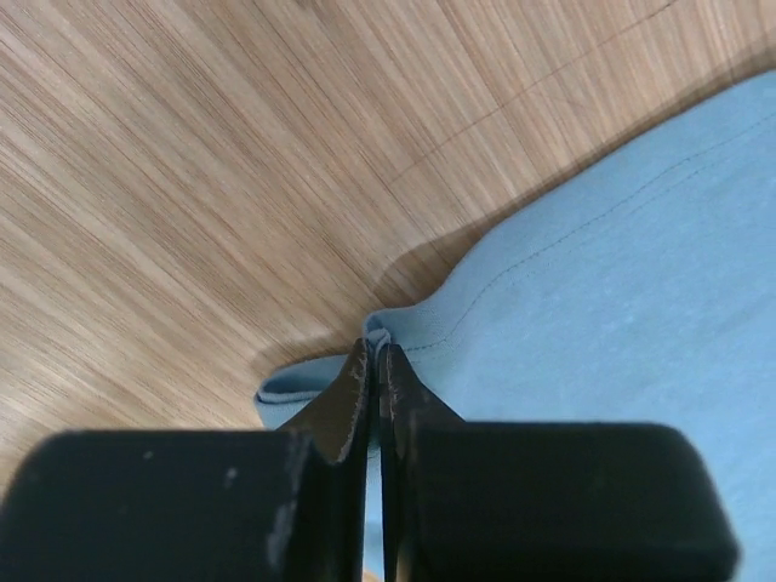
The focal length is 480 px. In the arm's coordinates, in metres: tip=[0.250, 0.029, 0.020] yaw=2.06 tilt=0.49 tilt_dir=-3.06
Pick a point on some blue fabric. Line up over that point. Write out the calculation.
Blue fabric: pixel (618, 302)
Where the gripper would land: (374, 340)
Gap right in the image ≈ 0.088 m
Gap up in the image ≈ 0.006 m
Image right, in the arm's axes = (cos(yaw), sin(yaw)) = (cos(2.06), sin(2.06)) = (-0.470, 0.883)
Image up, in the arm's axes = (-sin(yaw), cos(yaw)) = (-0.883, -0.470)
Move = gap right × image right + gap up × image up = 0.088 × (-0.470, 0.883) + 0.006 × (-0.883, -0.470) = (-0.047, 0.075) m
New position = tip + move = (0.250, 0.029) + (-0.047, 0.075) = (0.203, 0.104) m
Length of the move = √((-0.047)² + 0.075²) = 0.089 m
Lined up to begin with (within 0.02 m)? 0.089 ≥ 0.02, so no
